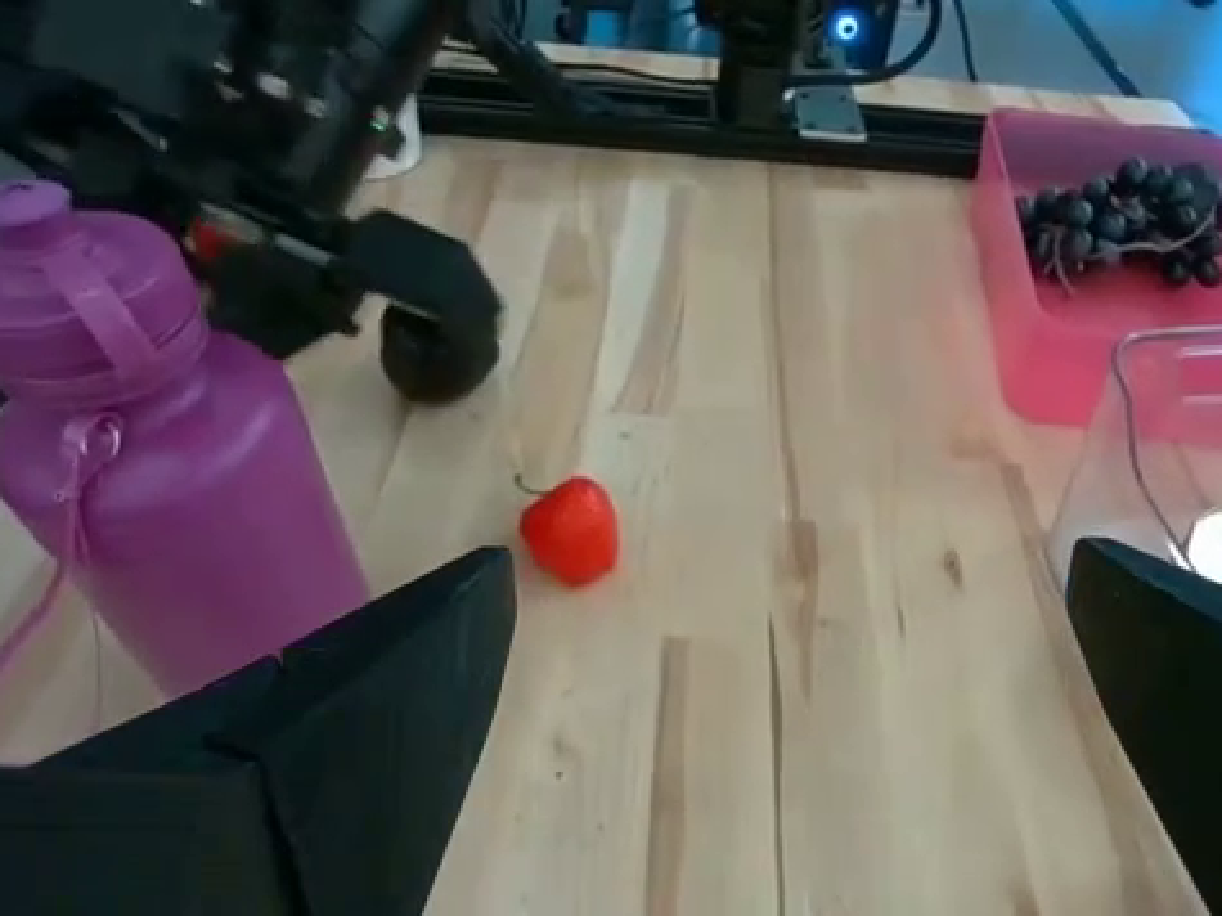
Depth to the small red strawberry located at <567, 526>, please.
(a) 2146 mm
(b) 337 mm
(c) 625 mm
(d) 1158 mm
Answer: b
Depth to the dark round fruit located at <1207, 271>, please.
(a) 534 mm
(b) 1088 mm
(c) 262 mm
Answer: a
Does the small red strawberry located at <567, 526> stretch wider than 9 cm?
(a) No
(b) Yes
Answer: a
